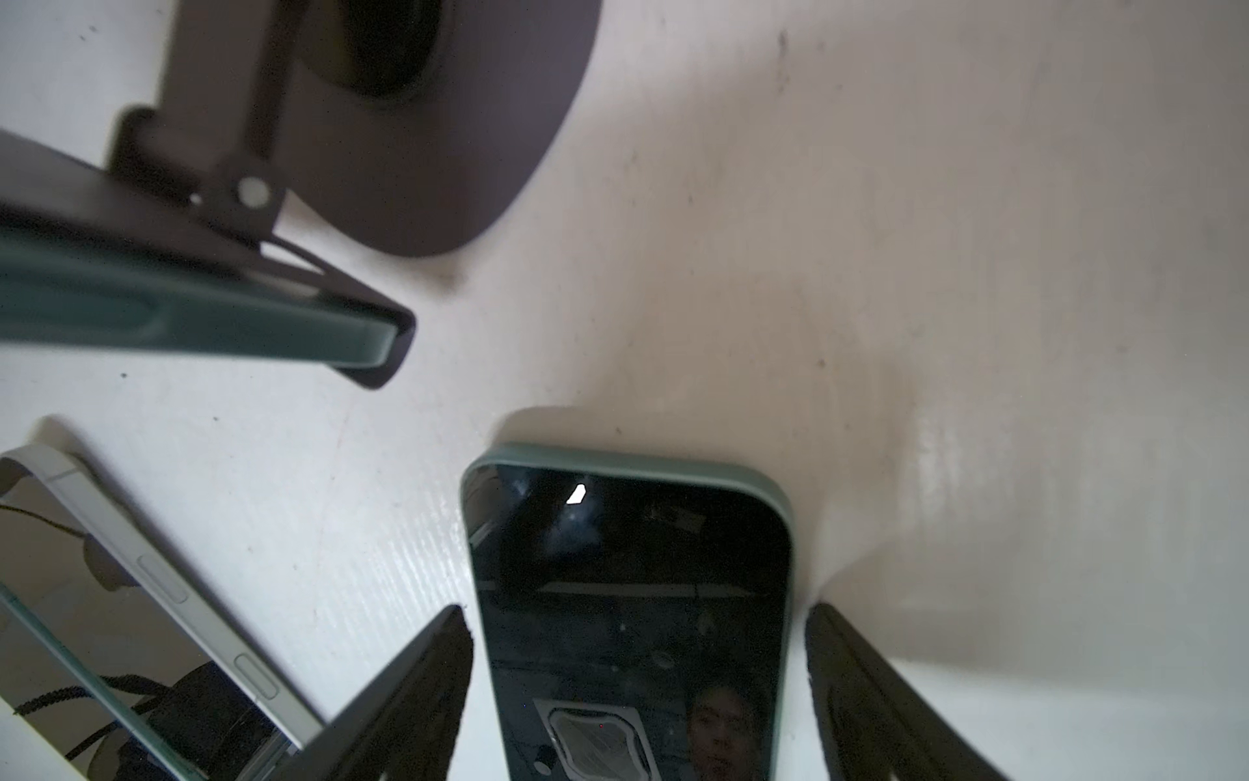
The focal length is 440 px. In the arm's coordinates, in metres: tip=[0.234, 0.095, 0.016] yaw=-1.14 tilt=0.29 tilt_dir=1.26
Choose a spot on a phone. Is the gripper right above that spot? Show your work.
Phone: at (631, 554)
Going straight down, the gripper lands at: (637, 619)
Error right in the image ~ -0.001 m
Error up in the image ~ 0.016 m
Image right, in the arm's axes = (cos(yaw), sin(yaw)) = (cos(-1.14), sin(-1.14)) = (0.418, -0.909)
Image up, in the arm's axes = (-sin(yaw), cos(yaw)) = (0.909, 0.418)
Move = error right * image right + error up * image up = -0.001 * (0.418, -0.909) + 0.016 * (0.909, 0.418) = (0.014, 0.008) m
New position = tip + move = (0.234, 0.095) + (0.014, 0.008) = (0.248, 0.103) m
Length of the move = sqrt(0.014**2 + 0.008**2) = 0.016 m
Lined up (within 0.02 m)? 0.016 < 0.02, so yes
